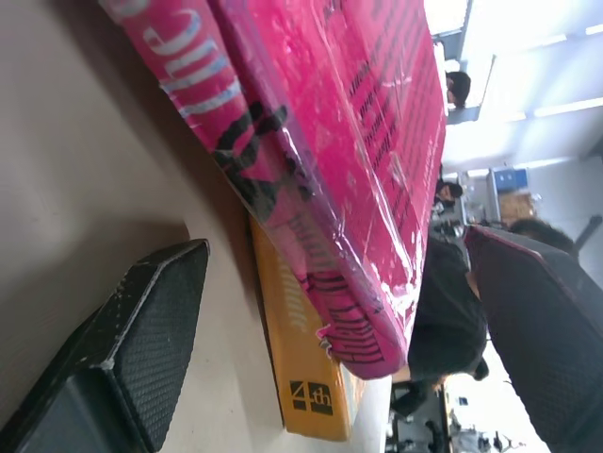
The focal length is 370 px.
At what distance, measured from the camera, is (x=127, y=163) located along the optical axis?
86mm

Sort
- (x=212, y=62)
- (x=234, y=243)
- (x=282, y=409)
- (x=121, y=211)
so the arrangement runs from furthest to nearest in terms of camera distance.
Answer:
(x=282, y=409), (x=234, y=243), (x=121, y=211), (x=212, y=62)

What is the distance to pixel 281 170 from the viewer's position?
0.244ft

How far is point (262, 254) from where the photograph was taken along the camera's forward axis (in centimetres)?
13.3

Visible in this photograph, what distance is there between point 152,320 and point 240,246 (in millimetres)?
63

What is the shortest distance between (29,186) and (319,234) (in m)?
0.06

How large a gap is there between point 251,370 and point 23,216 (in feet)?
0.29

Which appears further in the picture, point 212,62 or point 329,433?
point 329,433

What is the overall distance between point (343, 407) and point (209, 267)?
3.05 inches

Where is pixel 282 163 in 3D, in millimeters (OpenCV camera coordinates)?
(-4, -13, 73)

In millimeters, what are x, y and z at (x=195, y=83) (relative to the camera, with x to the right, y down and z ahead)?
(-18, -25, 65)

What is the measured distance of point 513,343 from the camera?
0.258 ft

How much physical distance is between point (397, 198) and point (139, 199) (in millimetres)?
84

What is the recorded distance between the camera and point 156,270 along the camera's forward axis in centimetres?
7.2

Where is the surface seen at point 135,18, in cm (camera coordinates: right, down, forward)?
(-2.7, -3.4, 6.0)

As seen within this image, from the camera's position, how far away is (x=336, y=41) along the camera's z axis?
0.310ft

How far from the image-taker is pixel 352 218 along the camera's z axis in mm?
91

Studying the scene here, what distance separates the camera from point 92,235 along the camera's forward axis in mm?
77

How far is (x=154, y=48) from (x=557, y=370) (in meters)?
0.09

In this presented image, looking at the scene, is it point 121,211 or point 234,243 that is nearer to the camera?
point 121,211

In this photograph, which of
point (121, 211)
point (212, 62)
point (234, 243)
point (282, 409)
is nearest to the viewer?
point (212, 62)

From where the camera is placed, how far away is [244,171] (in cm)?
7.7

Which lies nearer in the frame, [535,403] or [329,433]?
[535,403]
